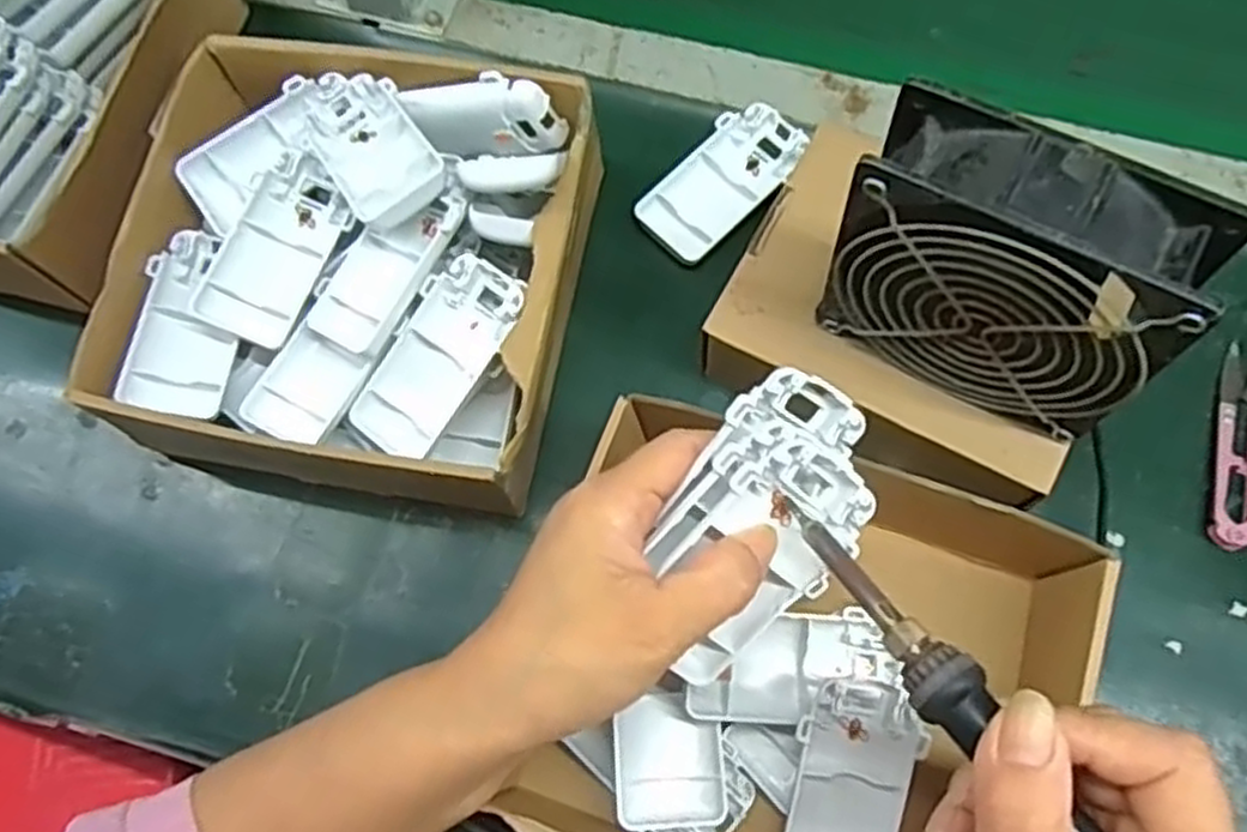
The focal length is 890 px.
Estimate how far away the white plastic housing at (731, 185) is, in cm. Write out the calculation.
Edges: (784, 117), (660, 246)
Actual size ~ 9.4 cm
Size in pixels = sqrt((784 - 660)**2 + (246 - 117)**2) = 179 px
Depth = focal length * actual size / size in pixels = 890 * 9.4 / 179 = 46.7 cm
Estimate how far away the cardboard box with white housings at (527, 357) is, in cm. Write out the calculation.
Edges: (122, 219), (575, 300)
Actual size ~ 22.1 cm
Size in pixels = sqrt((575 - 122)**2 + (300 - 219)**2) = 460 px
Depth = focal length * actual size / size in pixels = 890 * 22.1 / 460 = 42.8 cm
